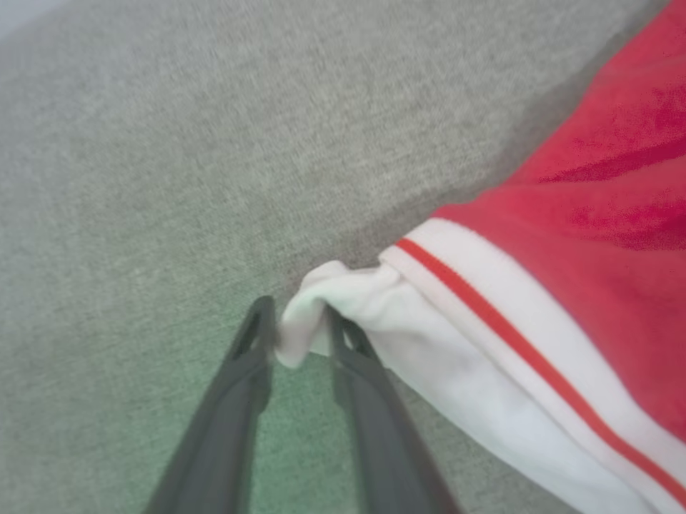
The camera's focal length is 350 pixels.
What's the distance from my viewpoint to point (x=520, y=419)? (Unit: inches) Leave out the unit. 3.6
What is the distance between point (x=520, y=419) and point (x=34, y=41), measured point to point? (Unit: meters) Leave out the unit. 0.268
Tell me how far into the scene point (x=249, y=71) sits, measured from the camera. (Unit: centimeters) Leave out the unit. 14.4
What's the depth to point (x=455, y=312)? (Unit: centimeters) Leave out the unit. 8.8
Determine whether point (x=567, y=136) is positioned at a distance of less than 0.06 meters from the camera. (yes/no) No
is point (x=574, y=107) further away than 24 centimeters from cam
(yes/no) No
